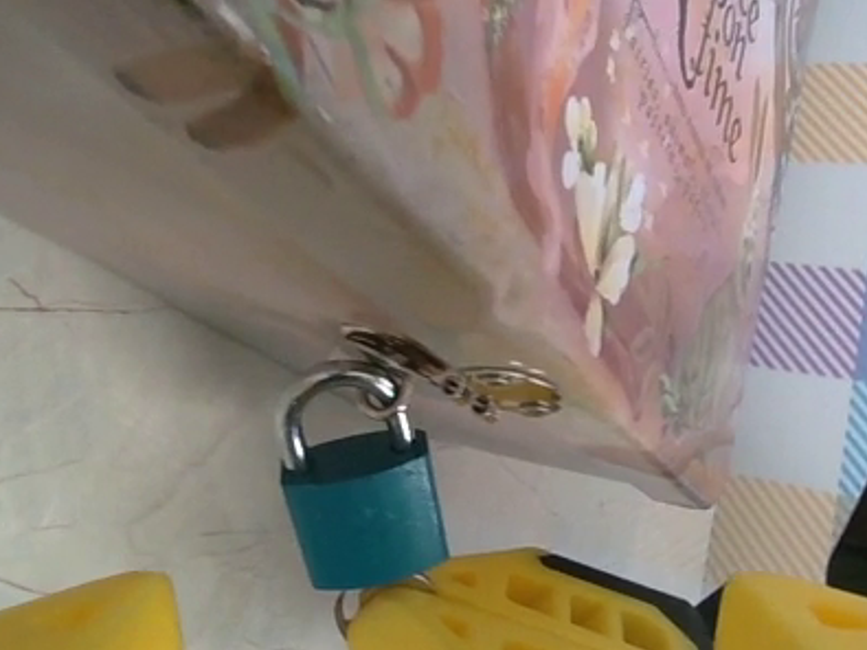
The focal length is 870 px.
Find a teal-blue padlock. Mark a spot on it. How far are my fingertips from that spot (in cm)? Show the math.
Where the fingertips would meet: pixel (449, 619), depth ≈ 9.3 cm
Teal-blue padlock: pixel (358, 492), depth ≈ 13.8 cm
Ahead = object depth − fingertip depth = 13.8 − 9.3 = 4.5 cm
Right of the fingertips ≈ -1.4 cm
Down from the fingertips ≈ -0.3 cm
Straight-line distance = √(ahead² + right² + down²) = √(4.5² + (-1.4)² + (-0.3)²) = 4.7 cm
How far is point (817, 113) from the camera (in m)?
0.723
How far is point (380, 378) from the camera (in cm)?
14.2
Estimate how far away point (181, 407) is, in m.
0.172
